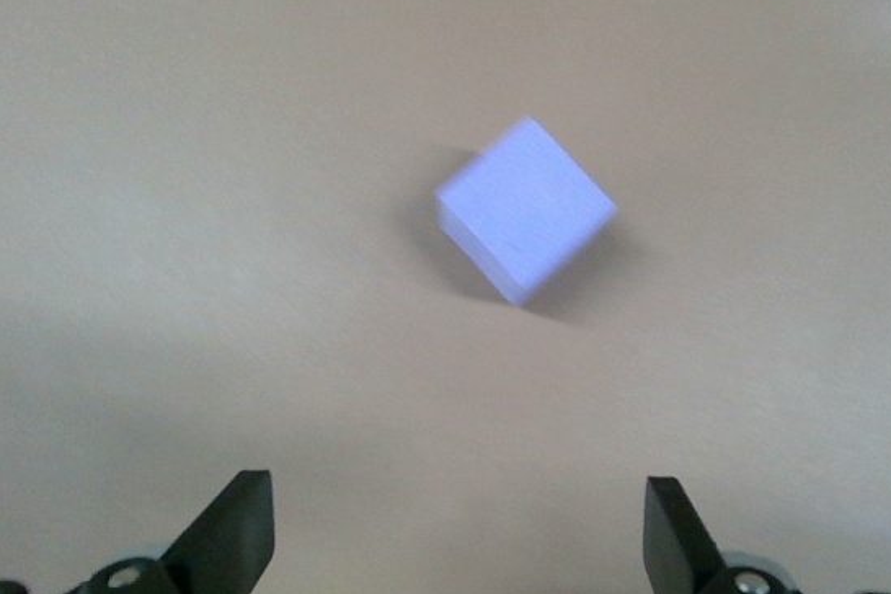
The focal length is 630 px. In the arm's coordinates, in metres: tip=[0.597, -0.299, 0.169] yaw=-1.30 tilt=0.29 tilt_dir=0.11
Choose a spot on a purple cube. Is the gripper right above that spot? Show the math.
Purple cube: pixel (521, 208)
Spot straight below the gripper: (466, 450)
Error right in the image ≈ 0.026 m
Error up in the image ≈ 0.114 m
Image right, in the arm's axes = (cos(yaw), sin(yaw)) = (cos(-1.30), sin(-1.30)) = (0.267, -0.964)
Image up, in the arm's axes = (-sin(yaw), cos(yaw)) = (0.964, 0.267)
Move = error right × image right + error up × image up = 0.026 × (0.267, -0.964) + 0.114 × (0.964, 0.267) = (0.117, 0.005) m
Target = tip + move = (0.597, -0.299) + (0.117, 0.005) = (0.714, -0.294) m
Distance to move = √(0.117² + 0.005²) = 0.117 m
Lined up (within 0.02 m)? 0.117 ≥ 0.02, so no
